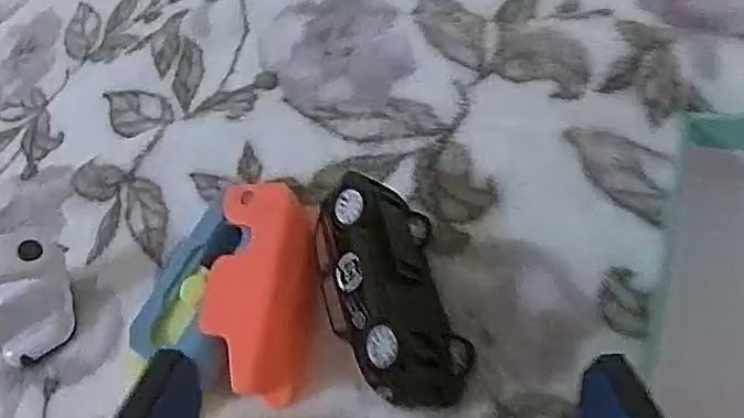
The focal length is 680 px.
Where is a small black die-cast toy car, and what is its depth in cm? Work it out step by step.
Location: (380, 290)
Endpoints: (345, 173), (428, 407)
Apparent size = √((428 - 345)² + (407 - 173)²) = 248 px
Actual size ≈ 7.2 cm
Depth = focal length × actual size / apparent size = 680 × 7.2 / 248 = 19.7 cm
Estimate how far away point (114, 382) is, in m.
0.227
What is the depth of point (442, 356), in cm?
18.5
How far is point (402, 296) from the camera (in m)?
0.187
